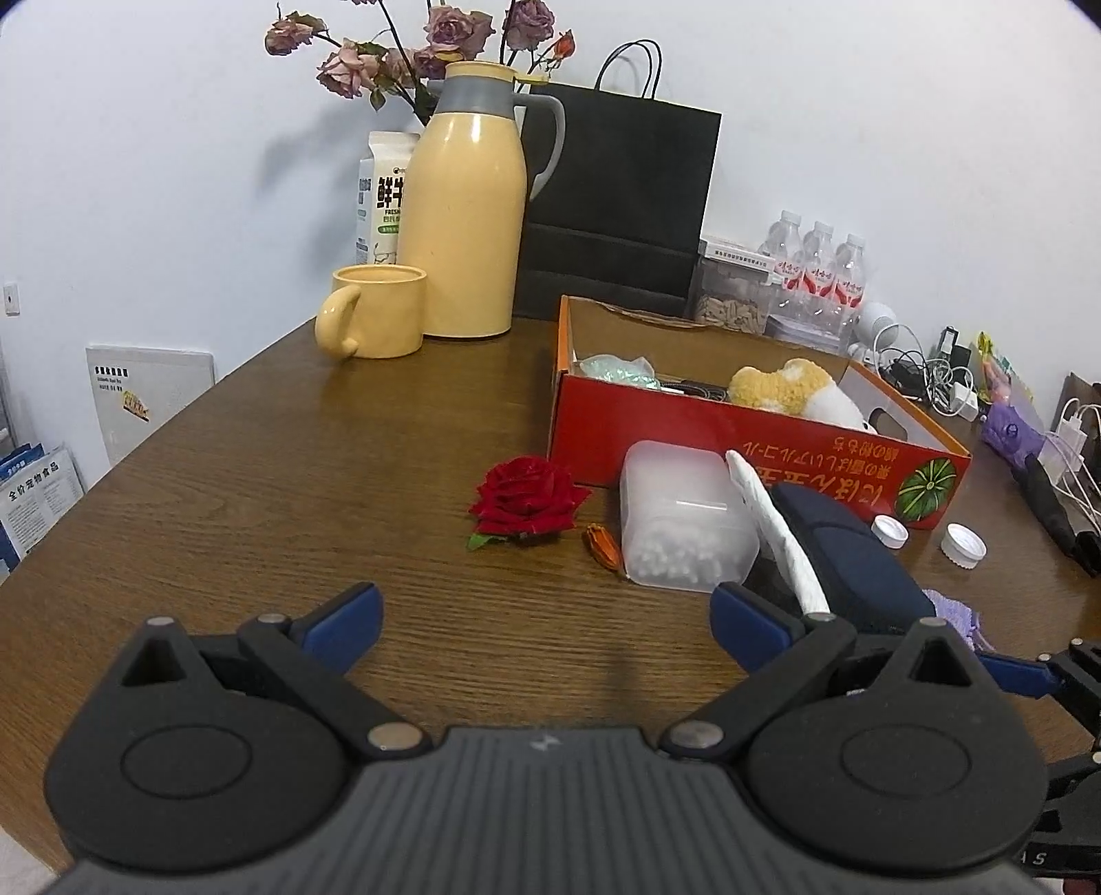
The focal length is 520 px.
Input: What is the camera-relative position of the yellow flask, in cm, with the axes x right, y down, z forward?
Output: -8.0, -23.9, 48.6
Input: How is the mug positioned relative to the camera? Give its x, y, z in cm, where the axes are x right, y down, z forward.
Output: -15.7, -13.7, 44.3
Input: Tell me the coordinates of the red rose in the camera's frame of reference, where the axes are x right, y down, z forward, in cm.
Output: -1.0, 1.7, 25.3
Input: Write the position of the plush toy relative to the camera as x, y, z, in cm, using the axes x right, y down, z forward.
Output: 20.4, -6.3, 40.4
